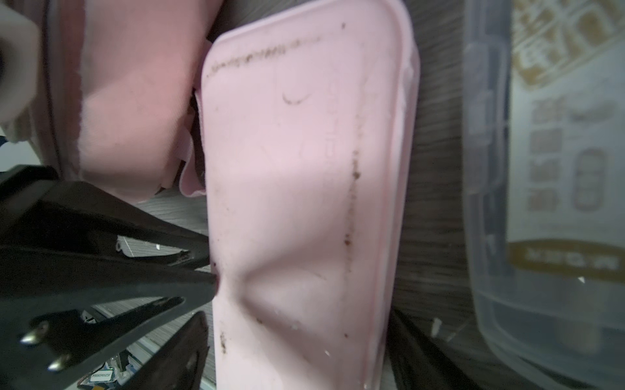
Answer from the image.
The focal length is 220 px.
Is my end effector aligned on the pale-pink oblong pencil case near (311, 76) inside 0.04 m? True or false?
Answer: False
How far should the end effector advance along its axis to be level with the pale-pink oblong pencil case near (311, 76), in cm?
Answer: 1.7
